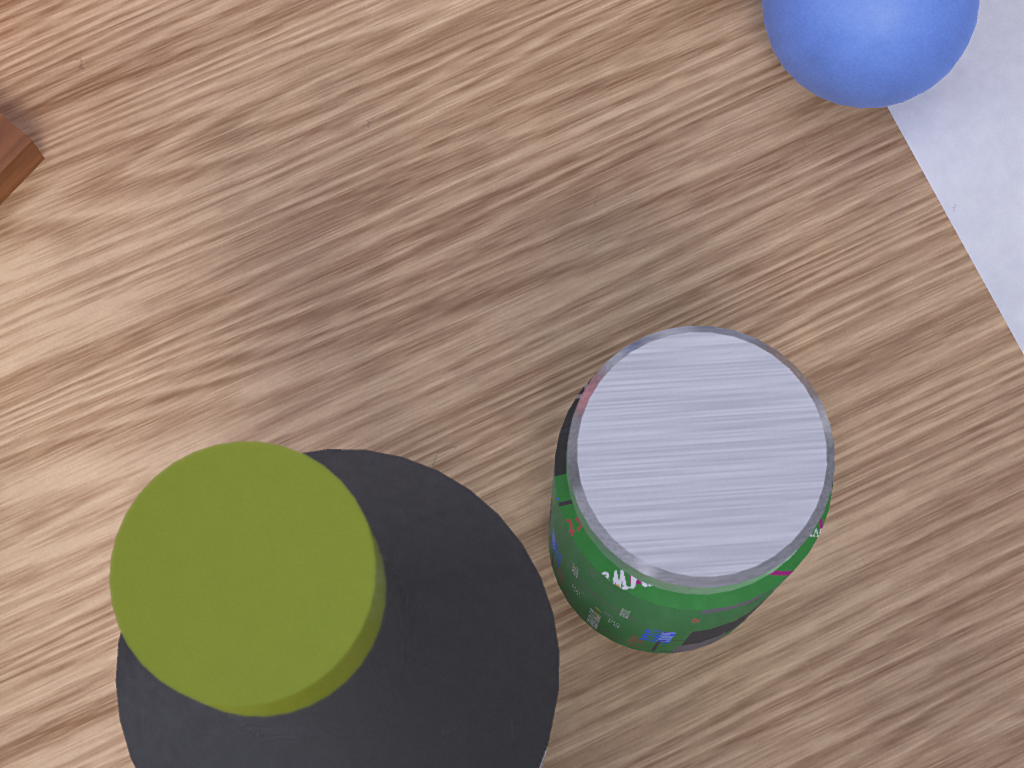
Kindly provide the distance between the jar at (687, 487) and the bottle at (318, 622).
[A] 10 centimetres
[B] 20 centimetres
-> B
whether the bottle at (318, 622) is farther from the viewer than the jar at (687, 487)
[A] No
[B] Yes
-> A
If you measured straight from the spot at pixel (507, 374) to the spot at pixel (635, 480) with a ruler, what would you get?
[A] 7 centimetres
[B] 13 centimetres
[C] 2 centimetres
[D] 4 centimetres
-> B
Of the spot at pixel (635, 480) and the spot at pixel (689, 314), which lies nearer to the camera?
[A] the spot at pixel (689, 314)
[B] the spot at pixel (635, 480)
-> B
